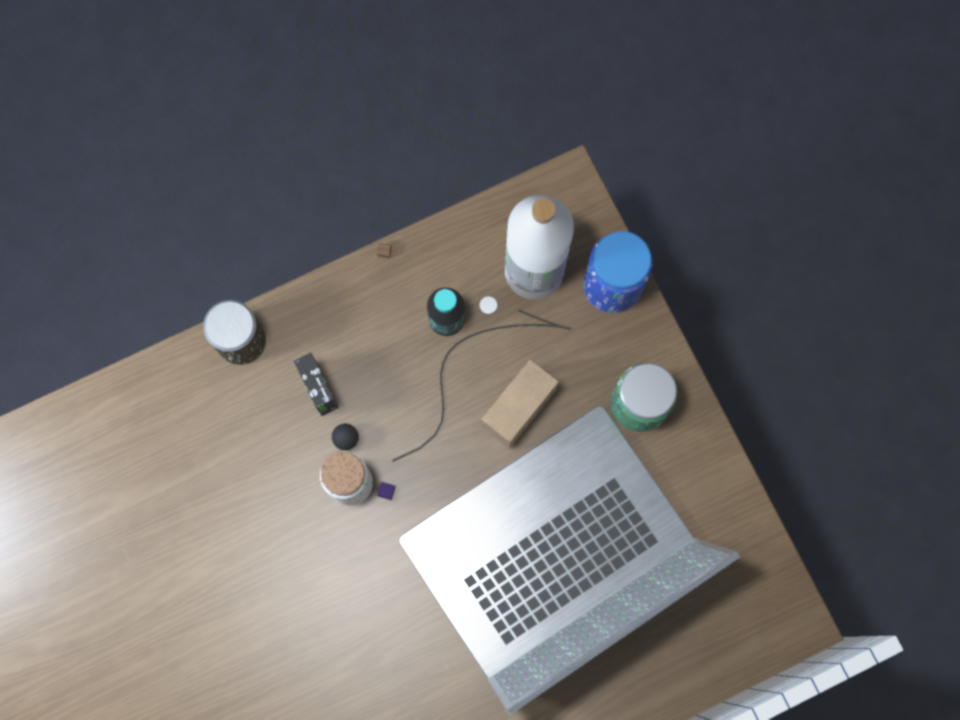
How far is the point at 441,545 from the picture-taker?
6.809ft

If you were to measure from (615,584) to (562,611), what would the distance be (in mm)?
85

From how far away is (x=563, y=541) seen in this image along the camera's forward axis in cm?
207.7

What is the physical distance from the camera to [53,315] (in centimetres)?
291.3

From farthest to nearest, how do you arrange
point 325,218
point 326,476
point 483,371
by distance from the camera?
point 325,218
point 483,371
point 326,476

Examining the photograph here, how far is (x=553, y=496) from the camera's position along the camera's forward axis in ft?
6.855

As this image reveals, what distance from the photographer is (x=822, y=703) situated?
2.767 m

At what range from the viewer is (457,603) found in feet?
6.757

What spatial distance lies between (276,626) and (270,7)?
149.4cm

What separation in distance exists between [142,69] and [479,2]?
717 mm

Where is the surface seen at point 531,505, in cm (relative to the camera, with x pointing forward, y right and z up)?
(208.7, 7.4, -21.0)

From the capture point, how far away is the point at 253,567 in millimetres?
2081

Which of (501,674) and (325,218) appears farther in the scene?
(325,218)

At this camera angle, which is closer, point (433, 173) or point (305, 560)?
point (305, 560)

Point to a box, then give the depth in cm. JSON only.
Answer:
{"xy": [519, 404], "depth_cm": 205.3}

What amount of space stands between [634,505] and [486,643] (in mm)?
289

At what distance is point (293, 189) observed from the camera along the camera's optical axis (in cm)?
296.5

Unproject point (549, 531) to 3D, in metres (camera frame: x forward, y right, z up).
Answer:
(2.079, 0.100, -0.246)

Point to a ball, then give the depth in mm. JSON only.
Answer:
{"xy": [345, 436], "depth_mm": 2078}
